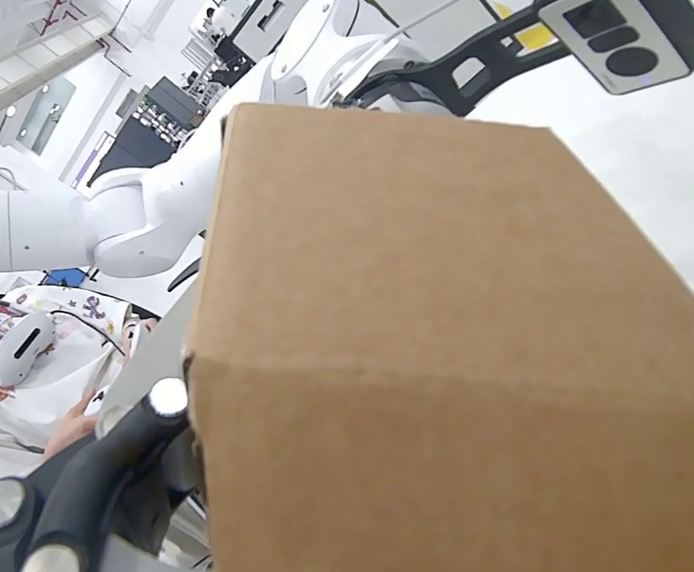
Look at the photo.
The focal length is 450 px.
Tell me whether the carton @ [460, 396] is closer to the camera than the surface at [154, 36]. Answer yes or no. yes
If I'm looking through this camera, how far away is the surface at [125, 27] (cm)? It's about 501.0 cm away.
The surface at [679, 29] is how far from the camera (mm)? Approximately 182 mm.
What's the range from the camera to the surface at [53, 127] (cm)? Somewhere near 481.9 cm.
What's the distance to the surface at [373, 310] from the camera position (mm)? 66 mm, roughly.
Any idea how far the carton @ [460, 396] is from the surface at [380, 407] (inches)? It comes to 0.4 in.
